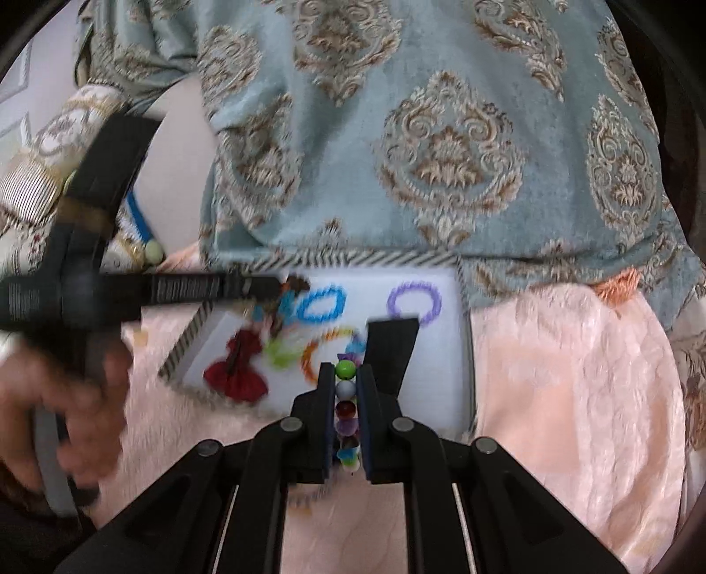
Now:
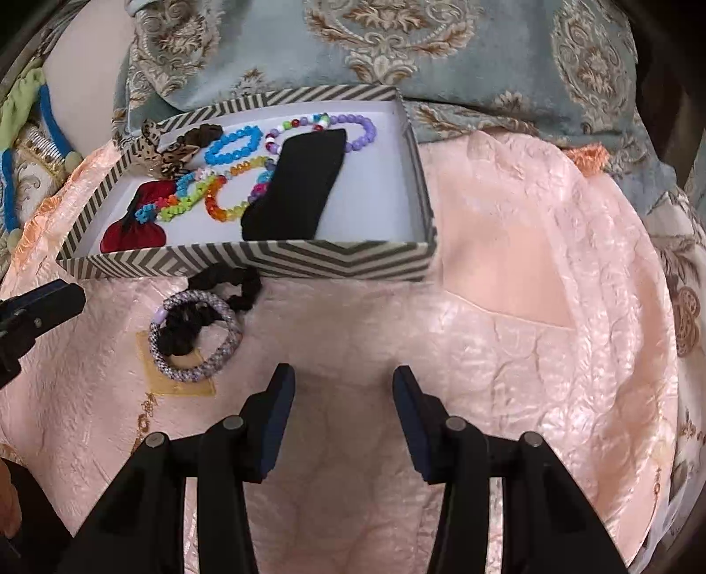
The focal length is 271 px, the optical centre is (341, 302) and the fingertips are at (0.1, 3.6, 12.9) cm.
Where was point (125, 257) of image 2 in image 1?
[230, 400]
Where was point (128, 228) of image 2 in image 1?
[232, 375]
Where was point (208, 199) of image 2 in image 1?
[304, 362]
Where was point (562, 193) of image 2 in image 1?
[592, 341]
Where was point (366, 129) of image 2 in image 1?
[434, 300]
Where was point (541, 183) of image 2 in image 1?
[574, 336]
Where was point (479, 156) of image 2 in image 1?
[525, 318]
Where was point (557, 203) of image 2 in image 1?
[587, 352]
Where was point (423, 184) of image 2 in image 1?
[474, 378]
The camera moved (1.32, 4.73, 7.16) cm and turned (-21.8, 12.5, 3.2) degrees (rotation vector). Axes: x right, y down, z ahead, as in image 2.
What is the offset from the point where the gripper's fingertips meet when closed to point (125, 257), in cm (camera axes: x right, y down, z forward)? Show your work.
Same point in image 1: (230, 400)
Lens distortion: too large to triangulate
Depth ≈ 14.0 cm
Right of the camera ≈ -14.8 cm
Down from the camera ≈ -3.0 cm
From the fingertips = (right, down, depth) − fingertips = (-14.8, -3.0, 14.0) − (0.1, 3.6, 12.9) = (-14.9, -6.6, 1.1) cm
Between the fingers? no
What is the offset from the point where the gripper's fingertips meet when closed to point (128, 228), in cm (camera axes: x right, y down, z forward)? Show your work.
Same point in image 1: (232, 375)
Lens distortion: too large to triangulate
Depth ≈ 17.4 cm
Right of the camera ≈ -18.4 cm
Down from the camera ≈ -6.3 cm
From the fingertips = (right, down, depth) − fingertips = (-18.4, -6.3, 17.4) − (0.1, 3.6, 12.9) = (-18.5, -9.9, 4.5) cm
Between the fingers? no
